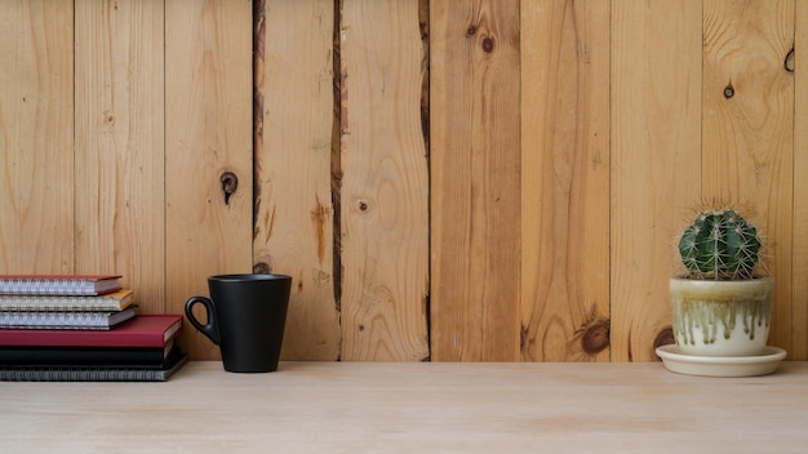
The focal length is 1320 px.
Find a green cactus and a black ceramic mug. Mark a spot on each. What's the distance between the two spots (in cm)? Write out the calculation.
Green cactus: pixel (720, 246), depth: about 140.5 cm
Black ceramic mug: pixel (245, 319), depth: about 141.6 cm
Gap in the image plane: about 51.5 cm
Depth gap = 141.6 - 140.5 = 1.1 cm
Distance = sqrt(gap in the image plane^2 + depth gap^2) = sqrt(51.5^2 + 1.1^2) = 51.5 cm
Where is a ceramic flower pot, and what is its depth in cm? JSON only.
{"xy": [720, 316], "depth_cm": 140.2}
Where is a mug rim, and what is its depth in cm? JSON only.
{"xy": [248, 277], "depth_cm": 149.1}
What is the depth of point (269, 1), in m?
1.52
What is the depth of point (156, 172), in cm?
151.7
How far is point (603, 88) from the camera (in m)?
1.52
